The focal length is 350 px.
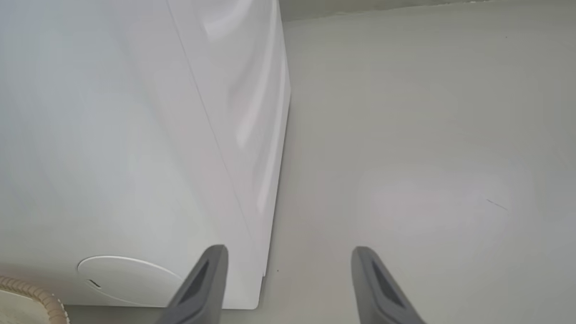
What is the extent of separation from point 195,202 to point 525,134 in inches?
20.79

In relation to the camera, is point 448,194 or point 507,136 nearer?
point 448,194

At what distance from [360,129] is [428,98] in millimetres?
142

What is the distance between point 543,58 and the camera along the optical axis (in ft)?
2.27

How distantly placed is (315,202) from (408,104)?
0.27 meters

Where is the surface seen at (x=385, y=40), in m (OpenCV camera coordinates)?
(0.207, -0.256, 0.818)

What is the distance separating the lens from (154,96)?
188 mm

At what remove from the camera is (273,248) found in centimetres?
44.6

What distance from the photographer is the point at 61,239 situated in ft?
0.93

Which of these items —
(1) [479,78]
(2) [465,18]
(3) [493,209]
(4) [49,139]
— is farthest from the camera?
(2) [465,18]

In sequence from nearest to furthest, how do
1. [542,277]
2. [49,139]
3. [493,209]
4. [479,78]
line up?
[49,139]
[542,277]
[493,209]
[479,78]

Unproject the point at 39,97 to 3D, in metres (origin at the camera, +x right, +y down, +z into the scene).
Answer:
(-0.132, -0.034, 0.191)

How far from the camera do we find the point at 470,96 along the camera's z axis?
2.076 feet

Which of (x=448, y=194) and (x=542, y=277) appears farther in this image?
(x=448, y=194)

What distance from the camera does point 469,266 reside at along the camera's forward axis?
39.6cm

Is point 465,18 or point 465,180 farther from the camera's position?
point 465,18

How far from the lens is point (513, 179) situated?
0.49 meters

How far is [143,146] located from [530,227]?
1.469 feet

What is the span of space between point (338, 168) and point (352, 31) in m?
0.45

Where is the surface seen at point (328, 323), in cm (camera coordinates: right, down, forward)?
(4.4, 17.6, 36.3)

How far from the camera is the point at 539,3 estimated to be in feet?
2.81

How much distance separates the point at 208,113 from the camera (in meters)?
0.25

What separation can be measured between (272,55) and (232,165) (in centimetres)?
25.3
